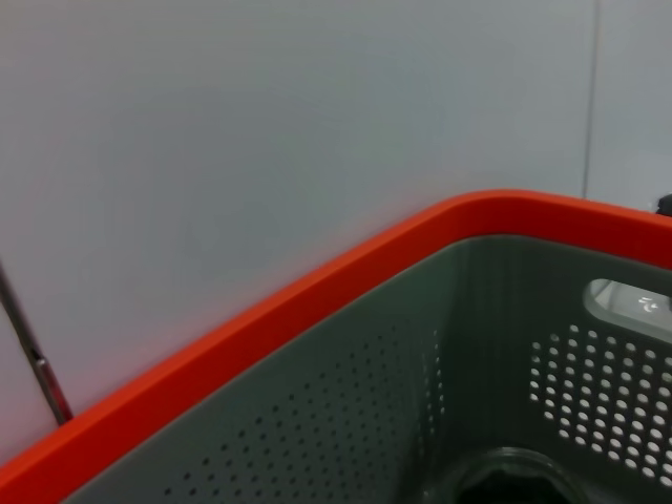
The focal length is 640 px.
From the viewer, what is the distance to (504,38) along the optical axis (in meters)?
0.370

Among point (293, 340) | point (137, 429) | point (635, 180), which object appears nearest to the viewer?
point (137, 429)

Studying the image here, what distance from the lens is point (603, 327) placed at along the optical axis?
1.152 ft

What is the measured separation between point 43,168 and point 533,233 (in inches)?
9.79

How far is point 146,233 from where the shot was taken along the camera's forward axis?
0.245 metres

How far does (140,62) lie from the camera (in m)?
0.223

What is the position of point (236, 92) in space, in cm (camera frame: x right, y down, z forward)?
(-3.6, -6.5, 25.4)

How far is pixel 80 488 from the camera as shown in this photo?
0.798ft

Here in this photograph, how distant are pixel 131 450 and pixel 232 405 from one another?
47mm

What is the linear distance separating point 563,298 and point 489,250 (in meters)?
0.048

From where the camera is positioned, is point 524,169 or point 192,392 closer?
point 192,392

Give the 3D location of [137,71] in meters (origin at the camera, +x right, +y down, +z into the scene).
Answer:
(-0.067, -0.064, 0.223)

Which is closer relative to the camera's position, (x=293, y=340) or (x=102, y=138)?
(x=102, y=138)

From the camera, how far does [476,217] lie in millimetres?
356

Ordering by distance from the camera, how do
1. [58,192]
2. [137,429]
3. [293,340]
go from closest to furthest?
[58,192] < [137,429] < [293,340]

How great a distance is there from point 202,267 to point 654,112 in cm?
47.1

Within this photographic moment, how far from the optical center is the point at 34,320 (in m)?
0.226

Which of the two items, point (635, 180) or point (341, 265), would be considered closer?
point (341, 265)

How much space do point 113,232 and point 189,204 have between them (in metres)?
0.032

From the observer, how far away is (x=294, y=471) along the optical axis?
0.330 metres

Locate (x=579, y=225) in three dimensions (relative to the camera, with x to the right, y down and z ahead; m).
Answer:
(0.129, -0.016, 0.333)

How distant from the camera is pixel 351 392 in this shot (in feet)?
1.122
